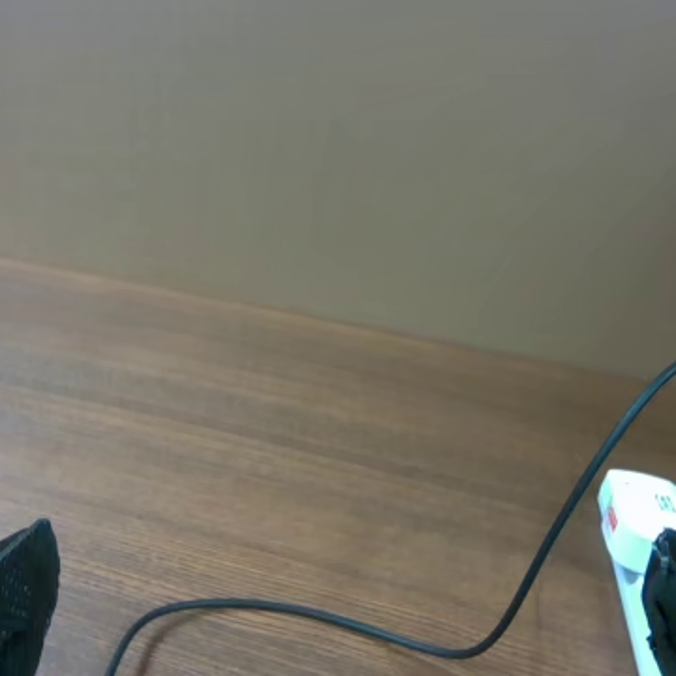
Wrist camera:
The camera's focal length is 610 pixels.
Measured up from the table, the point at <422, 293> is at two inches.
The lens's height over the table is ten inches.
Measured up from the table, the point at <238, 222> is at three inches.
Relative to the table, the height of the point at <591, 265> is four inches.
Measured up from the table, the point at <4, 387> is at zero inches.
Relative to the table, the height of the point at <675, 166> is eight inches.
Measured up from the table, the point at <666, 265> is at five inches.
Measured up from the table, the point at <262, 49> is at ten inches.
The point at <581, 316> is two inches above the table.
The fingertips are seven inches off the table.
